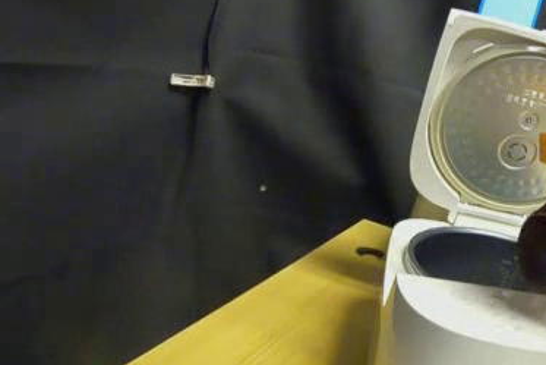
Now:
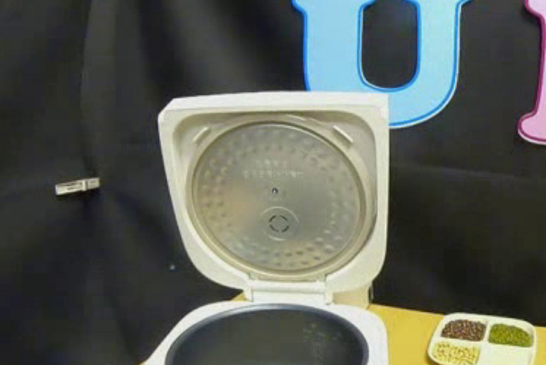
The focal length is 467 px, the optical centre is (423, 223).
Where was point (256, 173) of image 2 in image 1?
[519, 100]
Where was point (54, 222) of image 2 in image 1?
[159, 111]
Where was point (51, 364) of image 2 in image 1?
[110, 271]
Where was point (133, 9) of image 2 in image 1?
out of view
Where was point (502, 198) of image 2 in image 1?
out of view
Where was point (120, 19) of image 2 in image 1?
out of view
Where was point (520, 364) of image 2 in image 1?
out of view
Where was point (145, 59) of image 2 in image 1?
out of view
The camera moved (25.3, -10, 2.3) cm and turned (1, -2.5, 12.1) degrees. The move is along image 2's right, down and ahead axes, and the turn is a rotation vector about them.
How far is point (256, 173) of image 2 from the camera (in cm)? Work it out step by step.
Same point in image 1: (519, 100)
Lens distortion: too large to triangulate
Depth ≈ 44.8 cm
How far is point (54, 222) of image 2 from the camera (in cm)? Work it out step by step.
Same point in image 1: (159, 111)
Lens distortion: too large to triangulate
Depth ≈ 73.5 cm
